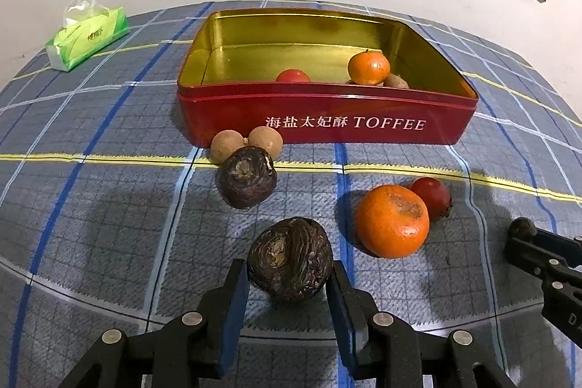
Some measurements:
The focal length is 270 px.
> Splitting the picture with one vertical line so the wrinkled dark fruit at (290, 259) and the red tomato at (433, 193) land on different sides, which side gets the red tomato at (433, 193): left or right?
Right
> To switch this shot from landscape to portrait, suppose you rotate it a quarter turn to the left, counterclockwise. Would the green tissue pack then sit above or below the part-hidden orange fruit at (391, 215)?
Below
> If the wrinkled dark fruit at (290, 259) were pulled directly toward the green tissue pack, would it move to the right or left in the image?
Left
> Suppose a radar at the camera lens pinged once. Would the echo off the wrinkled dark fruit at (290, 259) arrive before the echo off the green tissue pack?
Yes
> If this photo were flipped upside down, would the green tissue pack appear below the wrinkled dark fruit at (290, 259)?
Yes
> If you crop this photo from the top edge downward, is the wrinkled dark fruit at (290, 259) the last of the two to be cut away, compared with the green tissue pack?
Yes
